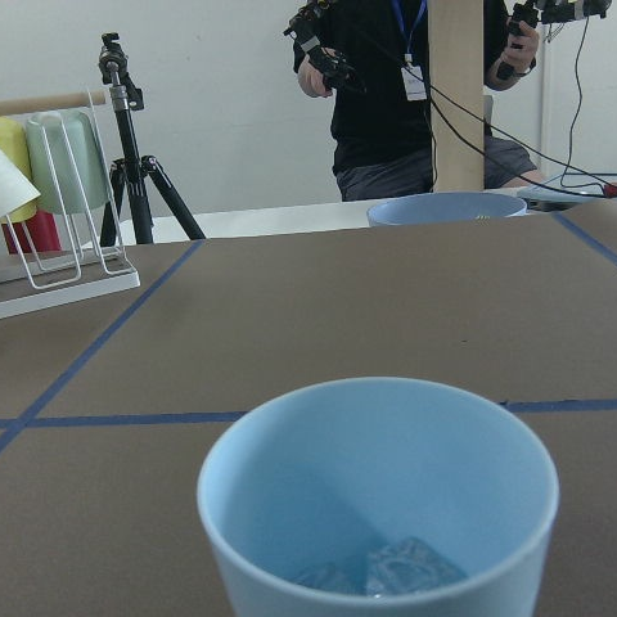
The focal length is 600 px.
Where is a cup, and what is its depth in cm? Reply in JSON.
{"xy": [347, 468], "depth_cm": 17.6}
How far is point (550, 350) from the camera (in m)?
0.358
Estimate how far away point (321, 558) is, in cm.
18.2
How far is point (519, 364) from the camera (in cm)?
34.7
